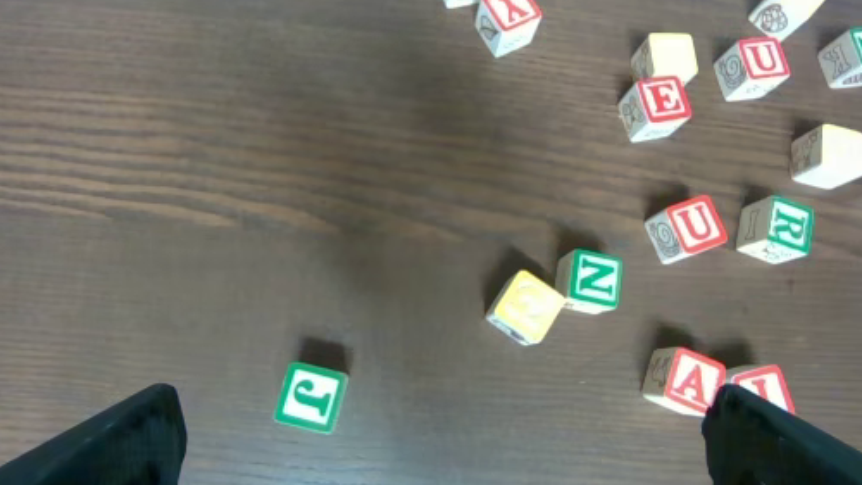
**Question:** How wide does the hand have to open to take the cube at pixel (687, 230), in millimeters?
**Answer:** Around 40 mm, I'd say.

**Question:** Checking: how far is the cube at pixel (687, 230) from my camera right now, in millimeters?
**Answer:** 329 mm or so.

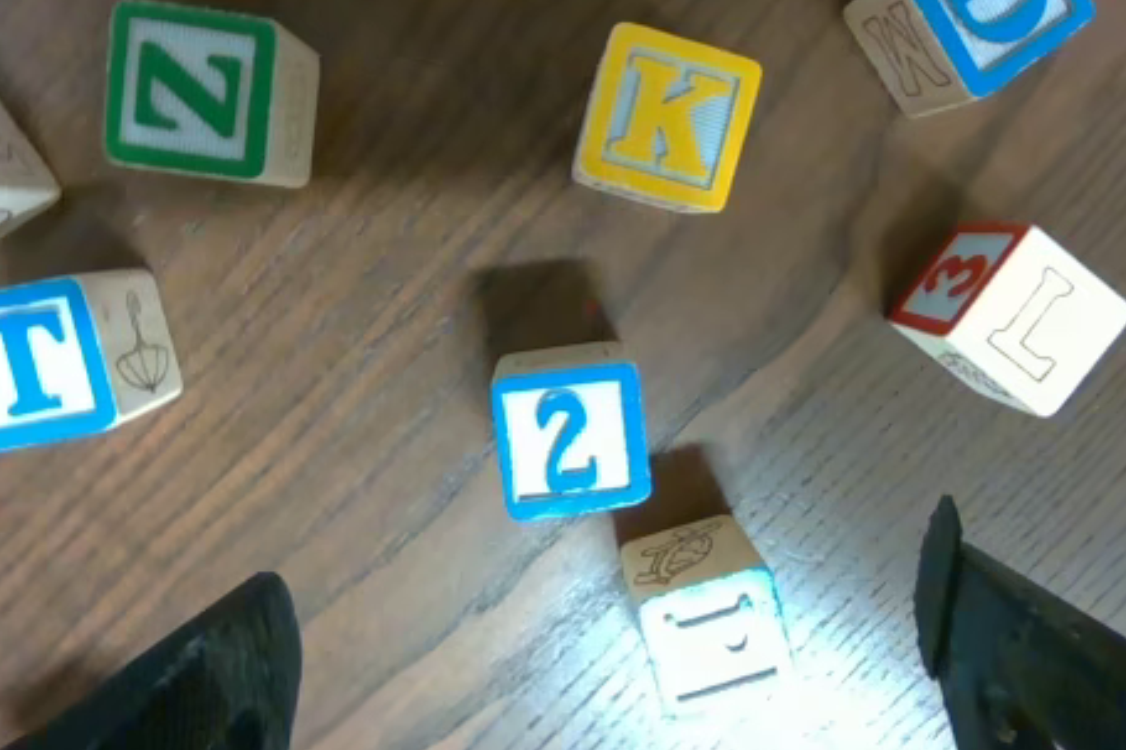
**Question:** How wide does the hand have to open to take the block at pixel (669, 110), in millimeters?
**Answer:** Around 31 mm, I'd say.

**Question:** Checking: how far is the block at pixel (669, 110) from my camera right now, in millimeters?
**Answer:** 154 mm or so.

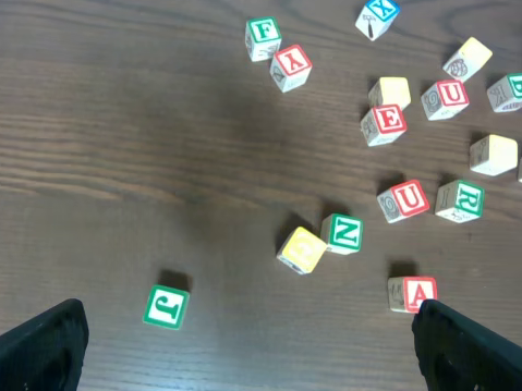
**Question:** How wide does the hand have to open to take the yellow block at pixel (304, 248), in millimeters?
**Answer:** Around 31 mm, I'd say.

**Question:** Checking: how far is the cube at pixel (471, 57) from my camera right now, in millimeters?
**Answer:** 382 mm or so.

